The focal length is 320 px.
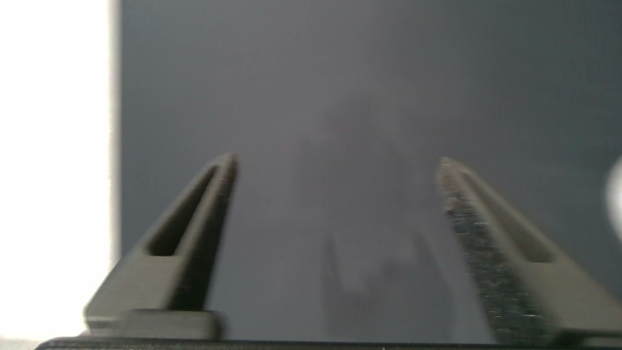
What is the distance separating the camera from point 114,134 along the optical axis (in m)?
0.398

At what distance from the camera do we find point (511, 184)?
29.0cm

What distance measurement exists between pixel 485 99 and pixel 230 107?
0.918 ft

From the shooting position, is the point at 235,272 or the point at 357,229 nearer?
the point at 357,229

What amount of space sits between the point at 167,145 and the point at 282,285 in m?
0.217

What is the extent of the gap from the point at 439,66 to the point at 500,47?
0.061 meters

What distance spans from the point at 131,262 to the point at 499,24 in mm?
393

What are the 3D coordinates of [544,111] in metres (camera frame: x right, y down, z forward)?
(0.222, -0.060, 0.297)

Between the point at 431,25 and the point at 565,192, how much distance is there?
0.216 meters

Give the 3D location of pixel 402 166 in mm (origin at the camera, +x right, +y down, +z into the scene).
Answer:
(94, -8, 321)

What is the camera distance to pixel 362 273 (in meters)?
0.307

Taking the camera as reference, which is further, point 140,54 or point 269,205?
point 140,54

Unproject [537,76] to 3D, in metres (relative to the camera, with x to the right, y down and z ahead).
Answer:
(0.222, -0.096, 0.306)

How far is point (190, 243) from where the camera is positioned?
8.0cm

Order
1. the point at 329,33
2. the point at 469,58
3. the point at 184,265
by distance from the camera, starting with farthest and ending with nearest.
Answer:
the point at 329,33
the point at 469,58
the point at 184,265

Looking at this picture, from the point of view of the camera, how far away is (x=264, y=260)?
1.101 ft

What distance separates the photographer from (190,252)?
0.078m

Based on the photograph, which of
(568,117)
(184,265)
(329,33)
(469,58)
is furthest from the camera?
(329,33)

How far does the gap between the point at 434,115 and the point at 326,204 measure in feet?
0.479

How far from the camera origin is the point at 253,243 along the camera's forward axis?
34.3 cm

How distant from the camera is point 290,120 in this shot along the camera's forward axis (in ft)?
1.201

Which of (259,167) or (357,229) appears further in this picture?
(259,167)

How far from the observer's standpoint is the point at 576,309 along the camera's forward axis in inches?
2.59
